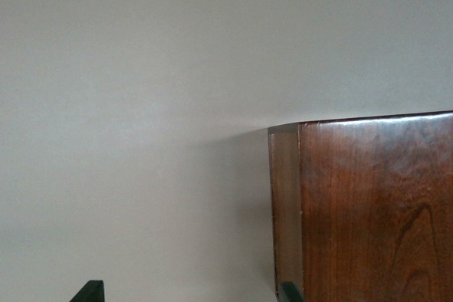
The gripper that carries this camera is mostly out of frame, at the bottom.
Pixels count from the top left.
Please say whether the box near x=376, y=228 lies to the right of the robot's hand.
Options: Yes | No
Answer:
Yes
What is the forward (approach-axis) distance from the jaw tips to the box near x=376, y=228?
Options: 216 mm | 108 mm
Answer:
216 mm
